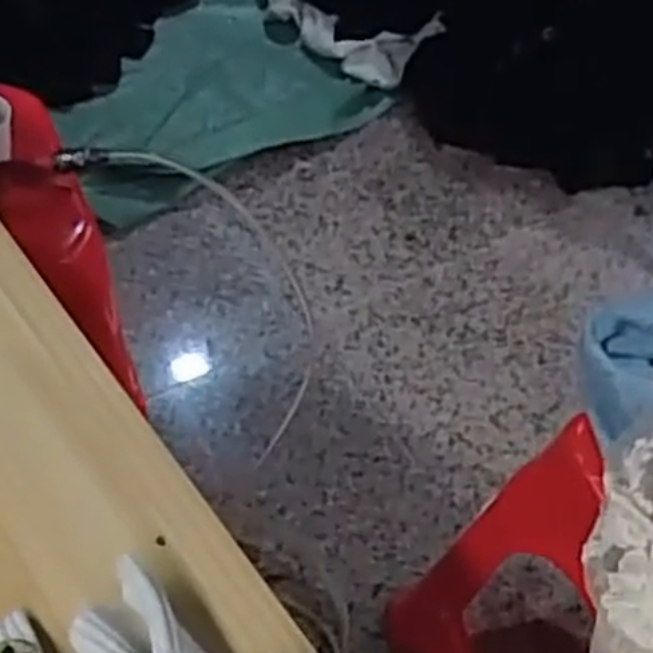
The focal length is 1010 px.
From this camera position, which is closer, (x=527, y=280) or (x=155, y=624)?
(x=155, y=624)

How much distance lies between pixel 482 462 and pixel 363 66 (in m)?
0.866

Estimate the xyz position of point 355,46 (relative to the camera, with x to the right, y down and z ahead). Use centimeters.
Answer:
(5.0, -52.9, 198.7)

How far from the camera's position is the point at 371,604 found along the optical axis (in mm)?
1332

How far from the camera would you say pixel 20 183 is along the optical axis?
998 millimetres

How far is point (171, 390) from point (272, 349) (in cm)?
17.3

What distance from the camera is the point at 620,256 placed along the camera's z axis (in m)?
1.792

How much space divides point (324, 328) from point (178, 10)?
0.830 meters

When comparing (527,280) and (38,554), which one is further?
(527,280)

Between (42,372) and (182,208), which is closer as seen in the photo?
(42,372)

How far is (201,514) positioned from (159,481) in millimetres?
33

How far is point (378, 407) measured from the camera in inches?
60.67

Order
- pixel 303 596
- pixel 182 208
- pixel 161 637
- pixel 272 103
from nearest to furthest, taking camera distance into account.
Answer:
pixel 161 637 < pixel 303 596 < pixel 182 208 < pixel 272 103

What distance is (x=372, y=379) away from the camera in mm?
1578

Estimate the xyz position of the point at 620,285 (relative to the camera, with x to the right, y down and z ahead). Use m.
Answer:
(0.481, -0.064, 1.758)

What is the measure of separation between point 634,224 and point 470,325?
1.283 feet

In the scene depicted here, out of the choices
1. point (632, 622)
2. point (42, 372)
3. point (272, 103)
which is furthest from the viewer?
point (272, 103)

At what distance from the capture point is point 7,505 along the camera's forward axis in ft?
1.893

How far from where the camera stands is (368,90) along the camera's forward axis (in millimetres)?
1969

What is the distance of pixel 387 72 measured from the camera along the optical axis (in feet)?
6.527

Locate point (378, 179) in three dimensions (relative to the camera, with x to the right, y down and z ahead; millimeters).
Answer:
(88, -257, 1840)

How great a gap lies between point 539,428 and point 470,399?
0.111 m

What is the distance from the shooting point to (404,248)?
1.752 m
